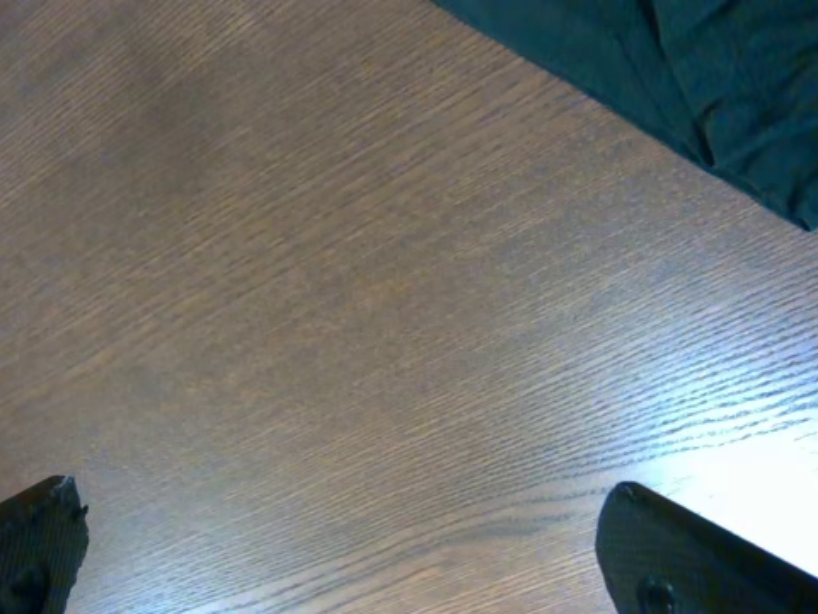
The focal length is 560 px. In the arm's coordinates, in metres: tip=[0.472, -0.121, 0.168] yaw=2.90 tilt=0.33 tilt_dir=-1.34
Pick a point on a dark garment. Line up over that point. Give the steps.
Dark garment: pixel (748, 79)
Spot straight below the gripper: (399, 328)
Gap right in the picture ≈ 0.141 m
Gap up in the picture ≈ 0.109 m
Picture right, in the arm's axes = (cos(yaw), sin(yaw)) = (cos(2.90), sin(2.90)) = (-0.971, 0.239)
Picture up, in the arm's axes = (-sin(yaw), cos(yaw)) = (-0.239, -0.971)
Move = gap right · picture right + gap up · picture up = 0.141 · (-0.971, 0.239) + 0.109 · (-0.239, -0.971) = (-0.163, -0.072) m
New position = tip + move = (0.472, -0.121) + (-0.163, -0.072) = (0.309, -0.193) m
Length of the move = √((-0.163)² + (-0.072)²) = 0.178 m
Lined up before the move (within 0.02 m)? 0.178 ≥ 0.02, so no
